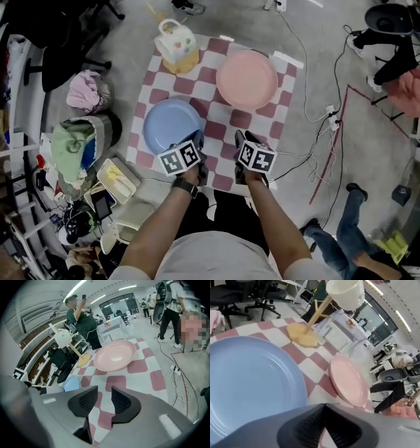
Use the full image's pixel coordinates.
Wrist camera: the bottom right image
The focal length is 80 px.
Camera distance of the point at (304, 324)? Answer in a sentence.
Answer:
It's about 0.42 m away.
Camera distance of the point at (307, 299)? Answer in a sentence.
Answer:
It's about 1.74 m away.
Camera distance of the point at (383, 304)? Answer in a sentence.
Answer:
It's about 3.35 m away.
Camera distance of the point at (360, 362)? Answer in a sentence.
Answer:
It's about 2.67 m away.
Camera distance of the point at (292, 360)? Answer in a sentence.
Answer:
It's about 0.21 m away.
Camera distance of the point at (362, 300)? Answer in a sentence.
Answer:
It's about 0.19 m away.
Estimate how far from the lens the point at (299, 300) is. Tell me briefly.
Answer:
About 2.33 m.
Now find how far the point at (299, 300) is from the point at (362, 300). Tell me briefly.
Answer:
Somewhere around 2.93 m.
